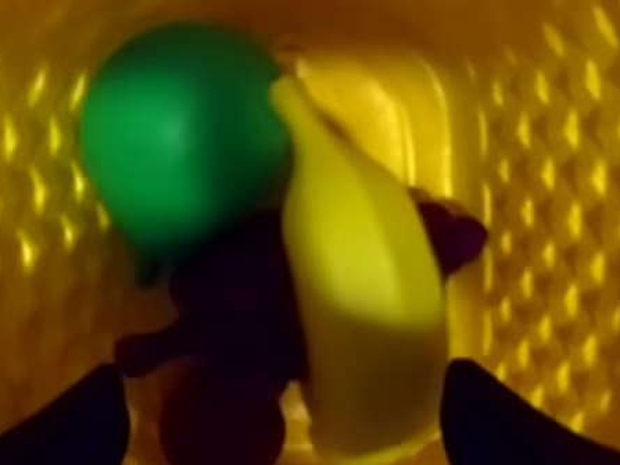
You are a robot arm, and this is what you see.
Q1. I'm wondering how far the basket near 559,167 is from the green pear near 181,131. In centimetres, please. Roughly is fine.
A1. 12 centimetres.

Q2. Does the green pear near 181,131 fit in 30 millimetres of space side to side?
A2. No.

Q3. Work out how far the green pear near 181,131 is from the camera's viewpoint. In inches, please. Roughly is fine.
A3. 5 inches.

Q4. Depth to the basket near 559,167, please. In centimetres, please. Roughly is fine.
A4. 16 centimetres.

